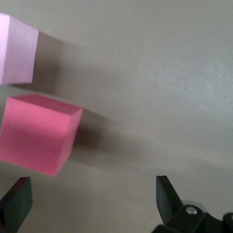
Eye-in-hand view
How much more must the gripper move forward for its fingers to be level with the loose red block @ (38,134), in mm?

Approximately 29 mm.

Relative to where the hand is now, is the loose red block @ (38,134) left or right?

Left.

